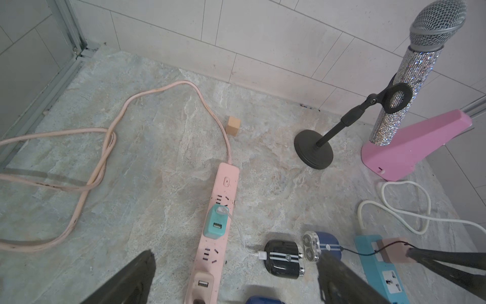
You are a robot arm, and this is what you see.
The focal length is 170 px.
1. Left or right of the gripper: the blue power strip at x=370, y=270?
Looks like right.
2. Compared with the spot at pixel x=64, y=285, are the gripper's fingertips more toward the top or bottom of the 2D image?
The gripper's fingertips are closer to the top edge than the spot at pixel x=64, y=285.
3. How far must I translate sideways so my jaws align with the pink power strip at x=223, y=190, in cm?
2.3cm to the left, more or less.
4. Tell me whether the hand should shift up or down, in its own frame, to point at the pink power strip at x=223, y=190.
Move the gripper down.
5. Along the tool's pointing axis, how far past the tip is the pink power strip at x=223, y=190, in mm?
201mm from the fingertips.
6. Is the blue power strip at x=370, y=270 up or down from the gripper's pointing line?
Shift down.
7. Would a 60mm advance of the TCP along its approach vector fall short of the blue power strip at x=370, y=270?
yes
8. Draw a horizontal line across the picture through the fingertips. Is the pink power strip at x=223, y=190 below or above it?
The pink power strip at x=223, y=190 appears above the fingertips in the picture.
